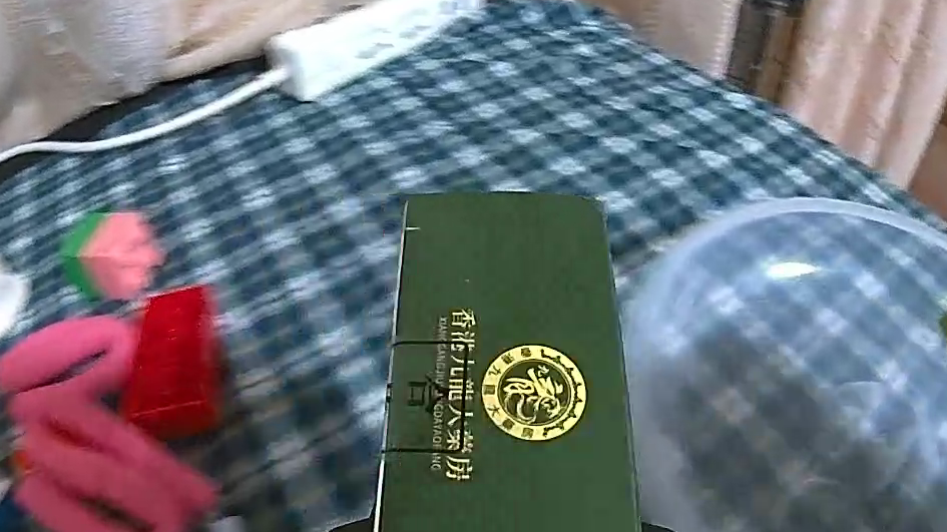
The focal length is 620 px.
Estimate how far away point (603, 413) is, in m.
0.082
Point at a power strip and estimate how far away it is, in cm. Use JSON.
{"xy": [377, 34], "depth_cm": 40.5}
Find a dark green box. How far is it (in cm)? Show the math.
Location: (510, 417)
Opposite edges: (386, 427), (630, 432)
Size in pixels = √((630 - 386)² + (432 - 427)²) = 244 px
Physical size ≈ 3.2 cm
Distance from the camera = focal length · physical size / size in pixels = 620 · 3.2 / 244 = 8.1 cm
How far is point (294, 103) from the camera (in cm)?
39.0
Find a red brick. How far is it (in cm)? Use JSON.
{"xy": [176, 360], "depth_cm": 21.9}
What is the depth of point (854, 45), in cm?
92.4
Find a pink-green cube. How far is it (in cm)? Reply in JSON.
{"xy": [111, 251], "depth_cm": 25.1}
